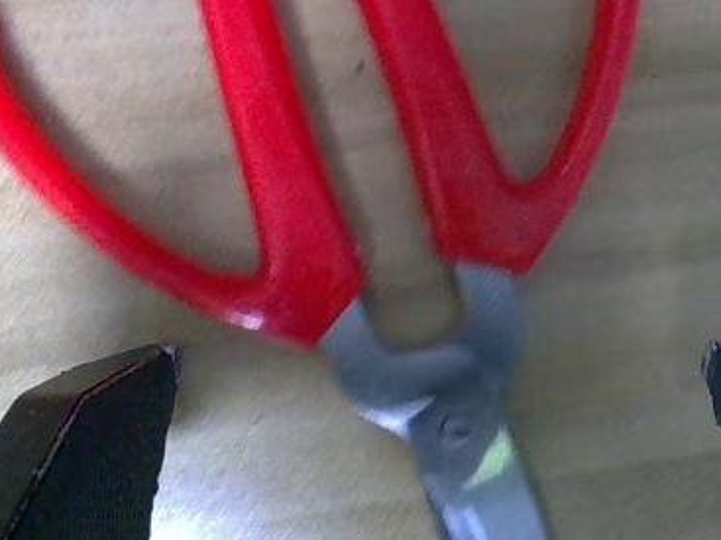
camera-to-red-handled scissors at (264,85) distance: 10 cm
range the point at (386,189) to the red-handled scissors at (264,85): 2 cm
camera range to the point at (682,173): 11 cm
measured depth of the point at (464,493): 10 cm
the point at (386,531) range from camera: 11 cm
